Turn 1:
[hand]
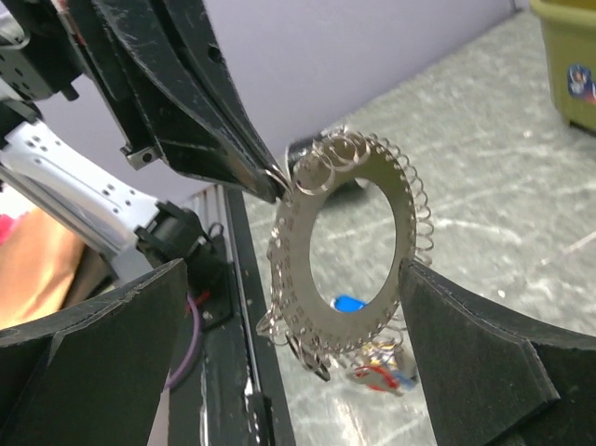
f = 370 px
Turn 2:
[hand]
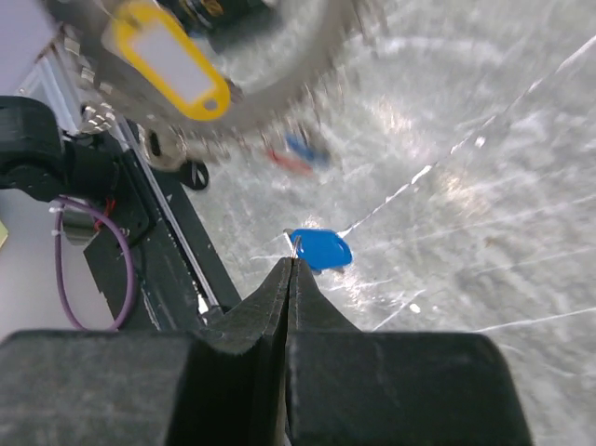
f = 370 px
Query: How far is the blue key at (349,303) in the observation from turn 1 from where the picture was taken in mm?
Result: 440 mm
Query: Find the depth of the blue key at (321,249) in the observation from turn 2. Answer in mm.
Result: 169 mm
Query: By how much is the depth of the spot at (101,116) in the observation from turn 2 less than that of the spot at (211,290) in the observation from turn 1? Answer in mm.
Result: 82 mm
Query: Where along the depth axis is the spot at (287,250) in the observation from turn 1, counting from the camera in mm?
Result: 194 mm
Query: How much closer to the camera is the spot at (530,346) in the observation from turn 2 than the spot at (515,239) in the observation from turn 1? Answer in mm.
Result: 149 mm
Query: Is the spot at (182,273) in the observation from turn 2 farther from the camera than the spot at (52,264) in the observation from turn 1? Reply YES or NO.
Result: NO
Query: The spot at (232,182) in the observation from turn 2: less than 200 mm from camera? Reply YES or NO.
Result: NO
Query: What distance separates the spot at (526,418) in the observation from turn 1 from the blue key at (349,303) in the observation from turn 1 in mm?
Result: 381 mm
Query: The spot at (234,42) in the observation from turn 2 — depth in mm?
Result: 416 mm
